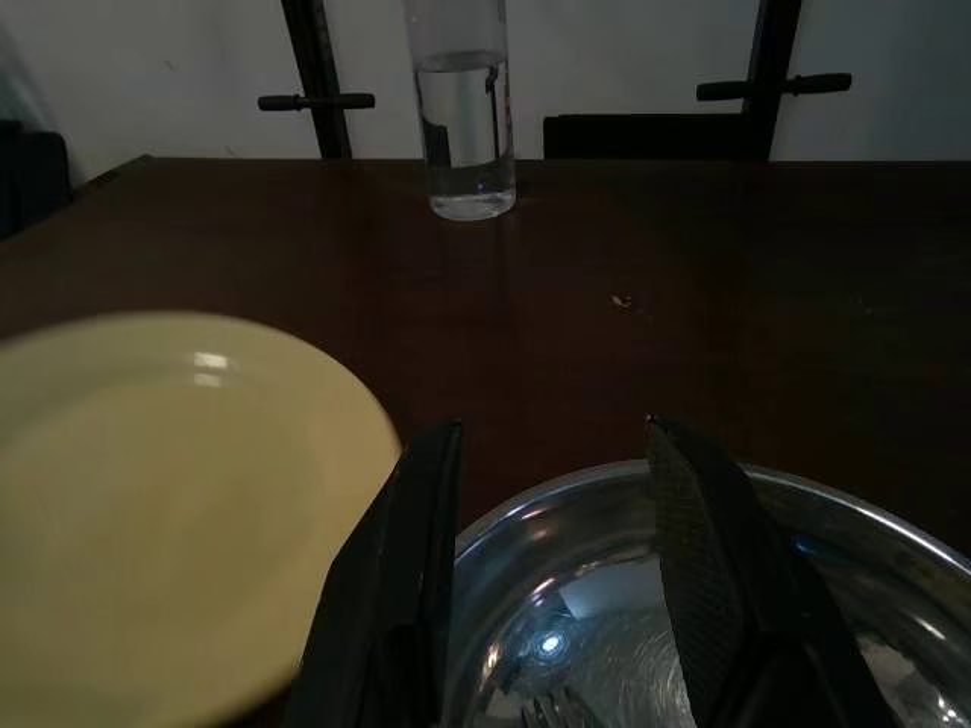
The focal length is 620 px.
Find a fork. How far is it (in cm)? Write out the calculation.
Position in the image: (565, 701)
Opposite edges: (522, 706), (589, 706)
Span in pixels = 589 - 522 = 67 px
True span ≈ 1.8 cm
Distance from the camera = focal length × true span / span in pixels = 620 × 1.8 / 67 = 16.7 cm
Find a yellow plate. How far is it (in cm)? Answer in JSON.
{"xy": [193, 461], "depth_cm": 27.5}
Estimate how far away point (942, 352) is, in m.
0.319
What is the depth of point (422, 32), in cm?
41.7
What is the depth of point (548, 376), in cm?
32.7
